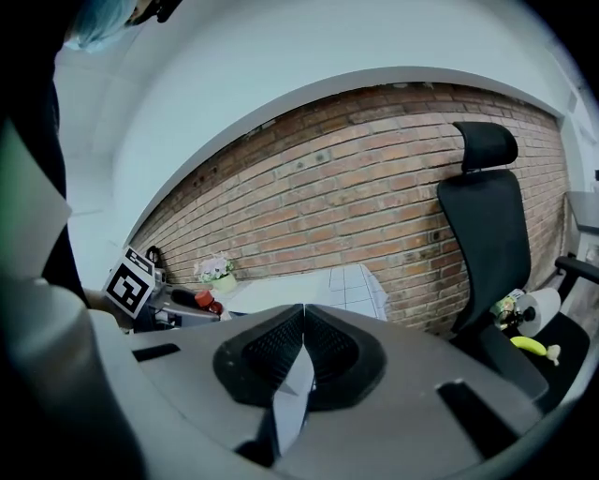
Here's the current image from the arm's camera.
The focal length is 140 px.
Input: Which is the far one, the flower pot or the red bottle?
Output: the flower pot
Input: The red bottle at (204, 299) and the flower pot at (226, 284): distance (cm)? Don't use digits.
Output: forty-six centimetres
